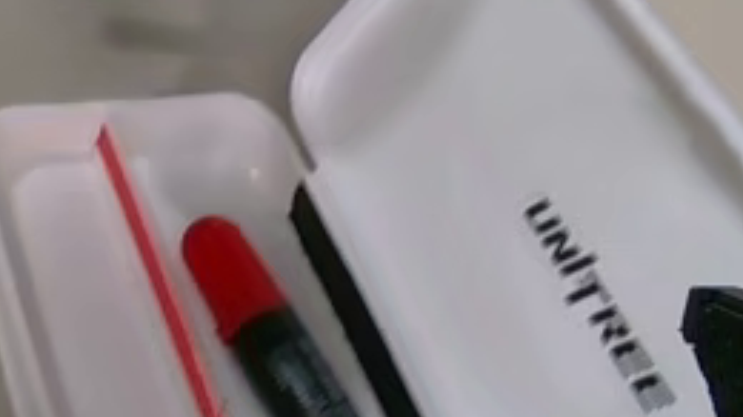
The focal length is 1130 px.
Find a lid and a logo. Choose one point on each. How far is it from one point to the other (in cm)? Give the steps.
Lid: at (535, 172), depth ≈ 24.8 cm
Logo: at (578, 267), depth ≈ 23.7 cm
Offset in the image plane ≈ 2.1 cm
Depth offset = 24.8 - 23.7 = 1.1 cm
Total distance = √(offset in the image plane² + depth offset²) = √(2.1² + 1.1²) = 2.4 cm
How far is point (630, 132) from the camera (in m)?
0.230
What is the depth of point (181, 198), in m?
0.299
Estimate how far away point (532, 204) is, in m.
0.248
